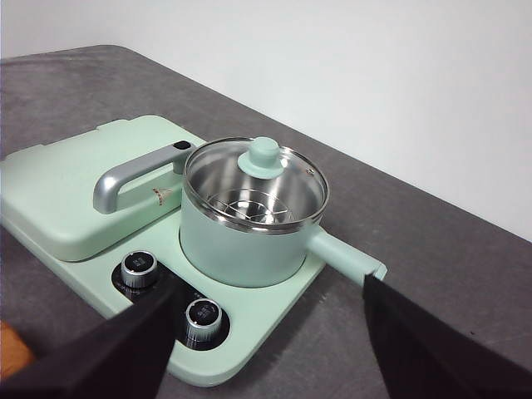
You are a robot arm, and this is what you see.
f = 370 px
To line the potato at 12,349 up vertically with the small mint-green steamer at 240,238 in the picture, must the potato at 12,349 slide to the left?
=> no
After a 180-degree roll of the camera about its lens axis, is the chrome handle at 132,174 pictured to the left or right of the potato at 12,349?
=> left
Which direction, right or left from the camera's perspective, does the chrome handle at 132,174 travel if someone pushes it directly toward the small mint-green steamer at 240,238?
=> right
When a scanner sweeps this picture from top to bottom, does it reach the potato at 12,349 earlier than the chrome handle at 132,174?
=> no
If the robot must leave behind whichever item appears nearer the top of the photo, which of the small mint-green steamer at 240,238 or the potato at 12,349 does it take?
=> the potato
